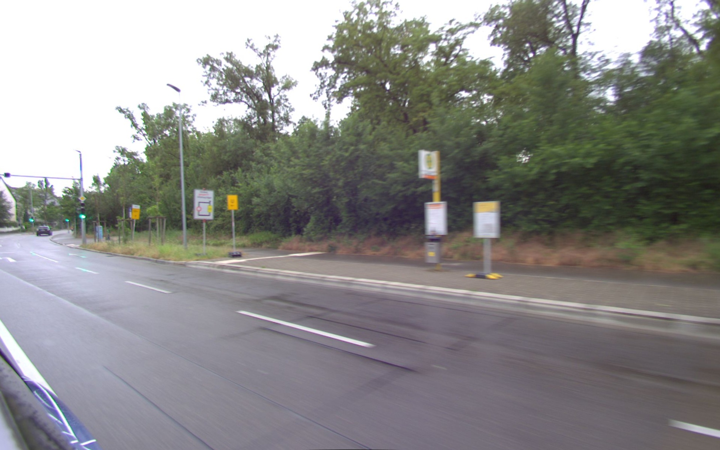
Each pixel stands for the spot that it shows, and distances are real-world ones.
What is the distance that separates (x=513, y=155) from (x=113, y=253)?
879 inches

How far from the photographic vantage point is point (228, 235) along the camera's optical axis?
2730 centimetres

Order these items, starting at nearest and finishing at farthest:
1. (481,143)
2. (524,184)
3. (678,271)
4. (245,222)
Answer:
(678,271), (524,184), (481,143), (245,222)

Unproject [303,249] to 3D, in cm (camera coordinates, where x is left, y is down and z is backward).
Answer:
(256, 126, -1883)

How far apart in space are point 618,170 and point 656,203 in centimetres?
140

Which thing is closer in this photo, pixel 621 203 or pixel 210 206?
pixel 621 203

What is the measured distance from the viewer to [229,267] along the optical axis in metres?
12.9

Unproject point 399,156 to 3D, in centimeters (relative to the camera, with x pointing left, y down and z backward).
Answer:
(-204, -298, -1698)

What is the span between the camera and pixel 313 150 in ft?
55.7

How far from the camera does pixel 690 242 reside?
10652 millimetres

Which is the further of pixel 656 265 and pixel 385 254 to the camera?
pixel 385 254

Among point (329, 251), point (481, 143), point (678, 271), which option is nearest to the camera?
point (678, 271)

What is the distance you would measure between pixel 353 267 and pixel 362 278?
2.19m

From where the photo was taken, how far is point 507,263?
12.0 metres

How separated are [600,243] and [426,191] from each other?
601 cm

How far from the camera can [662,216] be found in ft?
36.6

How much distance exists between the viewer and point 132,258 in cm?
1924

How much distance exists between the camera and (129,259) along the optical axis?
19.4 metres

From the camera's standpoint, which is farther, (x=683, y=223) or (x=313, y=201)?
(x=313, y=201)

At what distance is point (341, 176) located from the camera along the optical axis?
16.6m

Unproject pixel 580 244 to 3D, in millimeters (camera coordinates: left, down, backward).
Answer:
(-7529, 670, -12442)

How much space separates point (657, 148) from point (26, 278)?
19.7 meters

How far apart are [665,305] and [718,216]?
723 centimetres
